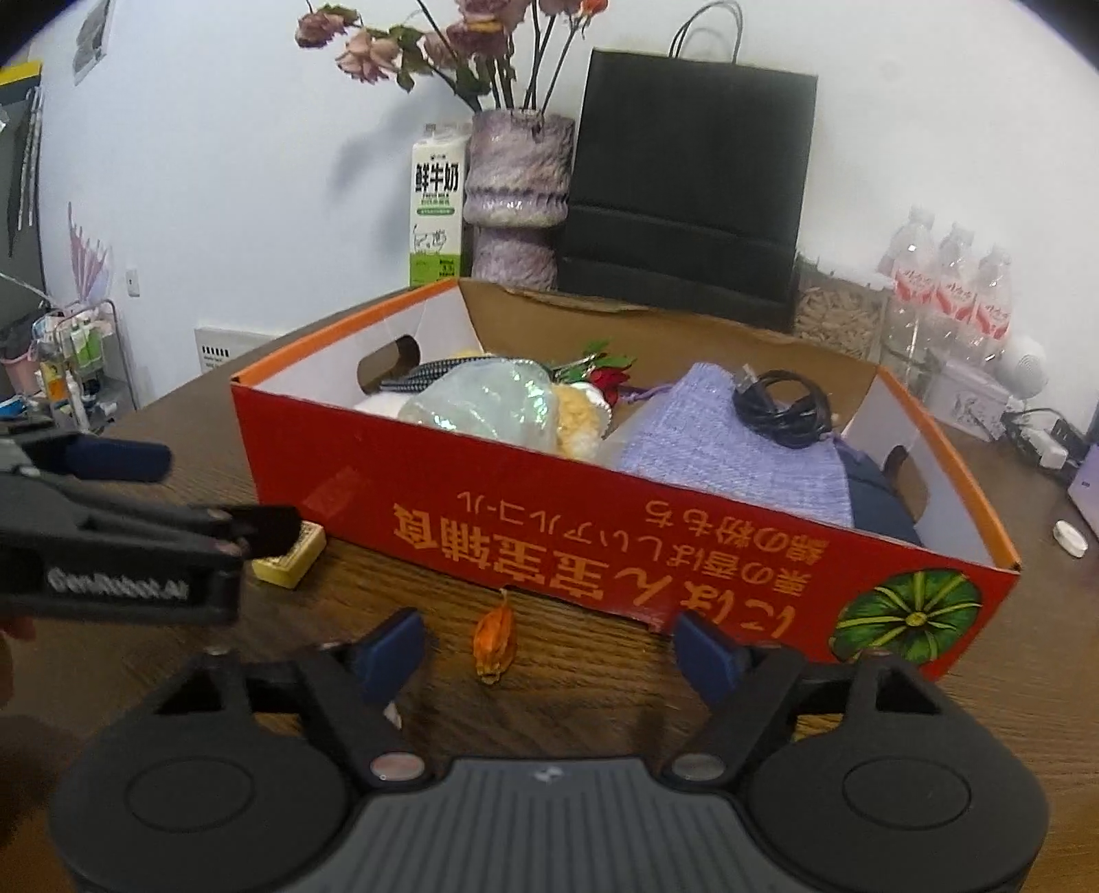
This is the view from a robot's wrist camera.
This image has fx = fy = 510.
A grasp on the small orange trinket requires a jaw opening of about 1.5 centimetres.
The camera depth at the purple cloth is 21.4 centimetres.
The distance of the small orange trinket near [494, 637] from the purple cloth near [692, 442] is about 11.6 centimetres.
